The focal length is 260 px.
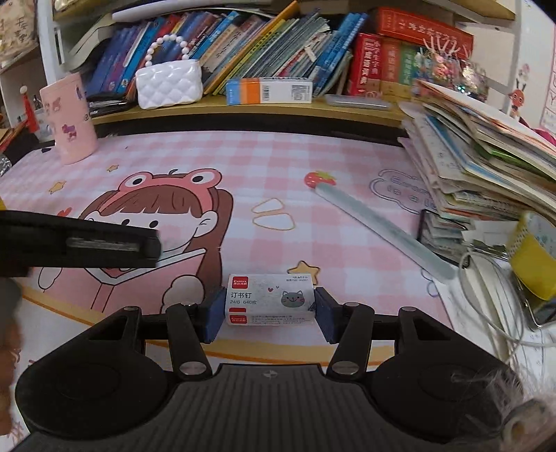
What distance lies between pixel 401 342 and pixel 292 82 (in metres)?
0.428

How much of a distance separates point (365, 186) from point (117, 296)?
0.287m

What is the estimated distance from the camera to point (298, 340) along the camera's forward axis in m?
0.164

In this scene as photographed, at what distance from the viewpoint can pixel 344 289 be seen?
0.193 meters

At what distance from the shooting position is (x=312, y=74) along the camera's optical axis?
0.413 meters

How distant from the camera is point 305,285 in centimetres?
14.4

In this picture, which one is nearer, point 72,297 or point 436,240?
point 72,297

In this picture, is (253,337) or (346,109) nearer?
(253,337)

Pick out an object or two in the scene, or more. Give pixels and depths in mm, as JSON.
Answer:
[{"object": "pink checked mat", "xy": [313, 163], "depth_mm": 333}, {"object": "white staple box", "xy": [270, 300], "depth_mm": 138}]

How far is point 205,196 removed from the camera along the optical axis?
0.282 meters

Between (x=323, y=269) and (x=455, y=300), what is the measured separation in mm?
124

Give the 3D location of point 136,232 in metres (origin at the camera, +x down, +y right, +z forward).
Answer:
(0.001, -0.062, 0.110)

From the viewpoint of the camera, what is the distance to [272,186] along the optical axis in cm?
29.4

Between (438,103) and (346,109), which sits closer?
(438,103)

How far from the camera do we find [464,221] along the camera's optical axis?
0.239m

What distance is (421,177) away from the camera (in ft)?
1.007

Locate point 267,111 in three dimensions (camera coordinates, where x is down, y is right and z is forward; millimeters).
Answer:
(-203, -2, 408)

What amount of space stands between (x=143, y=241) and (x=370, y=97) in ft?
1.572
